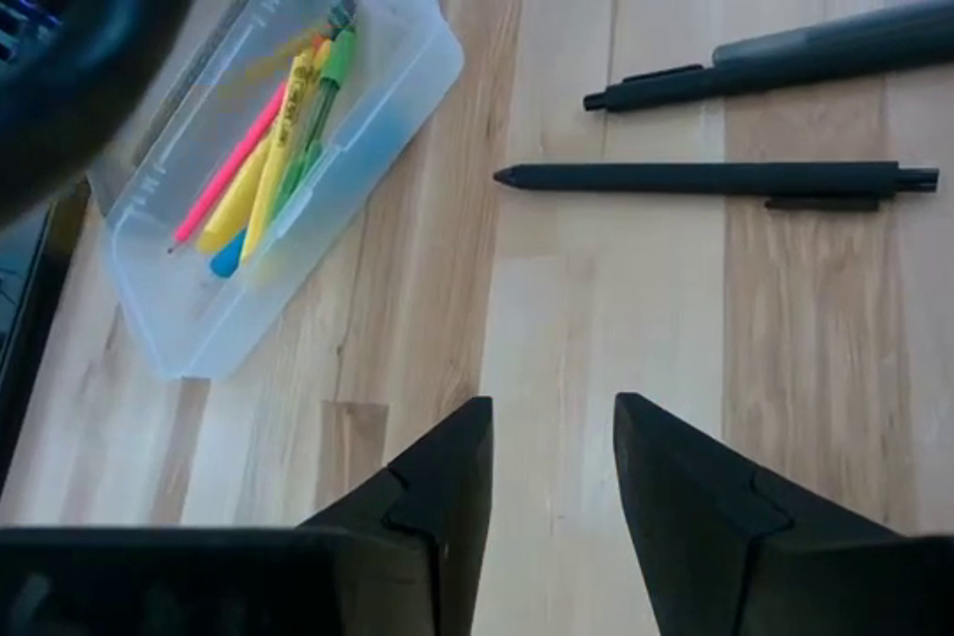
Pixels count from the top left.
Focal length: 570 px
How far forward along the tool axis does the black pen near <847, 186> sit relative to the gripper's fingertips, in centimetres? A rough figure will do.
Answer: 7 centimetres.
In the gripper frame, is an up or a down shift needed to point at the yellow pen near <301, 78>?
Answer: Up.
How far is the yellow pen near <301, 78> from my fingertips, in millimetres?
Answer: 266 millimetres.
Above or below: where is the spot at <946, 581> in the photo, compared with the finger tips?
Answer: Below.
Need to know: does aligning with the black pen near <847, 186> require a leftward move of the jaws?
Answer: No.
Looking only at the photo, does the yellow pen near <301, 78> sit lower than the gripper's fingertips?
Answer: No.
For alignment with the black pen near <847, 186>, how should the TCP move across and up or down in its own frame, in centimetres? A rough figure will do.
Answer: Right by 9 centimetres and up by 4 centimetres.
